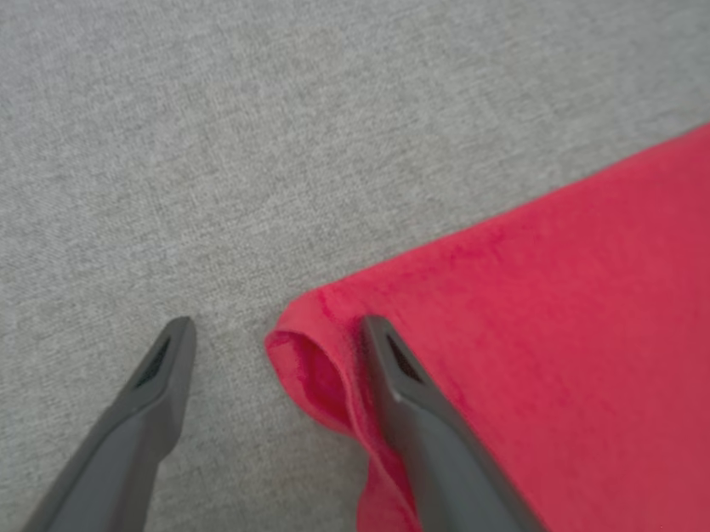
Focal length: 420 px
the red cloth @ (595, 355) depth (from camera) - 10.2cm
